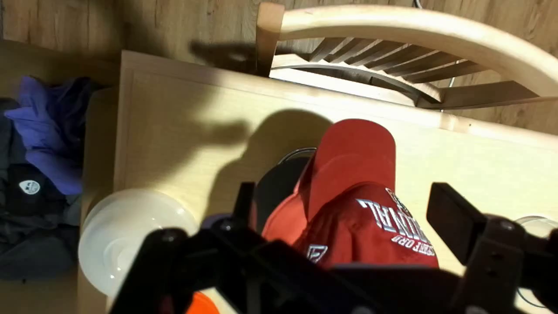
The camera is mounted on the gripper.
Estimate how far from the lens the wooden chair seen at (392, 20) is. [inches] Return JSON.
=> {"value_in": 15.5}
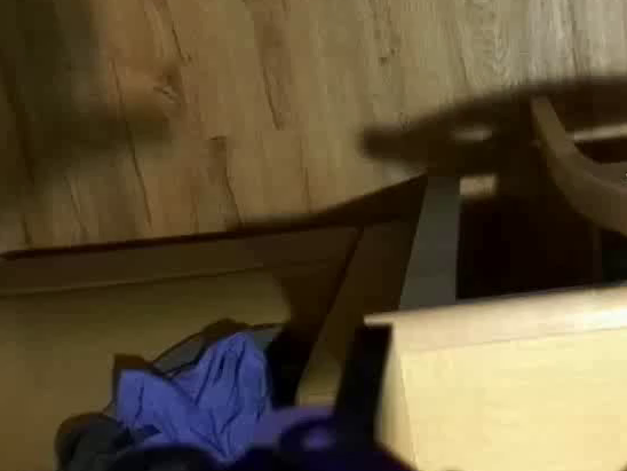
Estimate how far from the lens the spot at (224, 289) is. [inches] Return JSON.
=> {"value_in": 42.1}
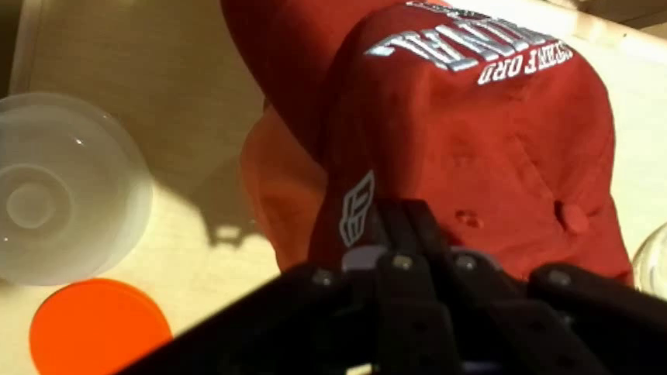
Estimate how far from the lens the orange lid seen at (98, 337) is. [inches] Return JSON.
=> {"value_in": 23.7}
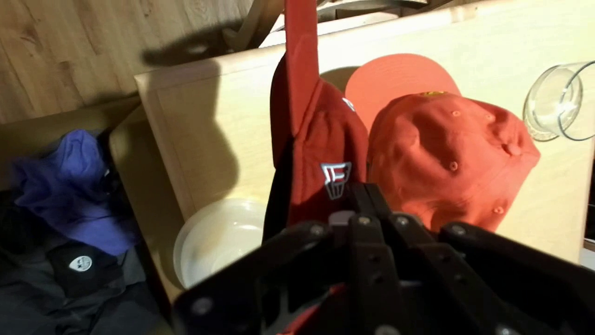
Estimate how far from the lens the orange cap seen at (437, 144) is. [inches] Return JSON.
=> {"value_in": 13.7}
